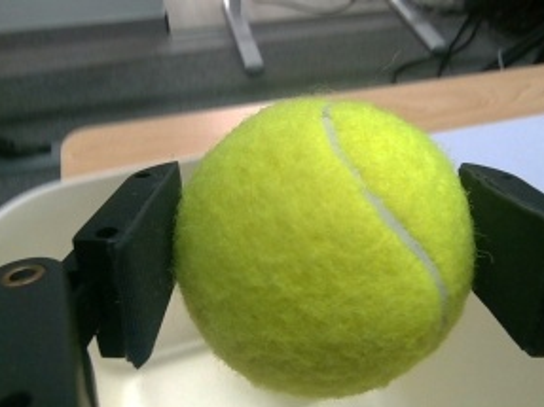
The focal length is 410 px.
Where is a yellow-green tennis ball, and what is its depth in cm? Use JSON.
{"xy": [323, 241], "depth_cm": 7.7}
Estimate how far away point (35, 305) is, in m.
0.065
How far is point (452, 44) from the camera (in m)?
1.734
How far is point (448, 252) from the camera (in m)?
0.083
